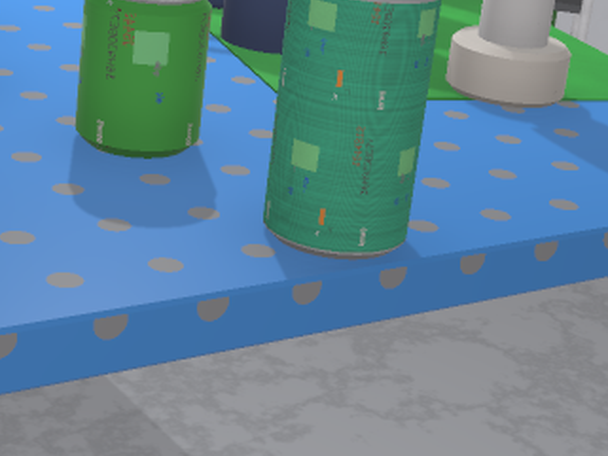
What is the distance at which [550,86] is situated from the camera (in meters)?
0.902

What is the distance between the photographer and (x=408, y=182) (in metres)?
0.645

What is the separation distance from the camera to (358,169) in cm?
62.6

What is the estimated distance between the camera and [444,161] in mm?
791

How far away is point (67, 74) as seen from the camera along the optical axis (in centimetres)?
86.2

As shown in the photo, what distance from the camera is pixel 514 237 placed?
69.6 centimetres

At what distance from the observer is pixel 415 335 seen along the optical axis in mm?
2112

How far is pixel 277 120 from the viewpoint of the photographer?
64.3 cm
